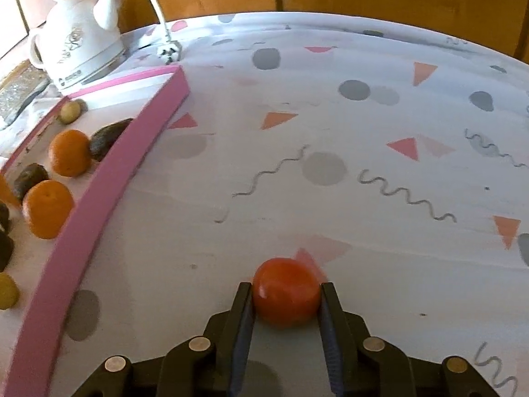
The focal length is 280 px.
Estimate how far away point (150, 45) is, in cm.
39.8
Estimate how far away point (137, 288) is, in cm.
13.2
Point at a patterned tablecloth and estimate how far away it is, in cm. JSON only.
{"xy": [429, 170], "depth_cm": 17.7}
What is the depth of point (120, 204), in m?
0.17
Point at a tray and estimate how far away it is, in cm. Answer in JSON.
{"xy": [77, 216], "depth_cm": 12.8}
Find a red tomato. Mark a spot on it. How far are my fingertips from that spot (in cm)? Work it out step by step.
Where the fingertips would meet: pixel (287, 292), depth: about 12.9 cm
Red tomato: pixel (286, 291), depth: about 10.7 cm
Ahead = object depth - fingertip depth = 10.7 - 12.9 = -2.2 cm
Right of the fingertips: about 0.0 cm
Down from the fingertips: about -0.7 cm
Total distance = sqrt(ahead^2 + right^2 + down^2) = sqrt((-2.2)^2 + 0.0^2 + (-0.7)^2) = 2.3 cm
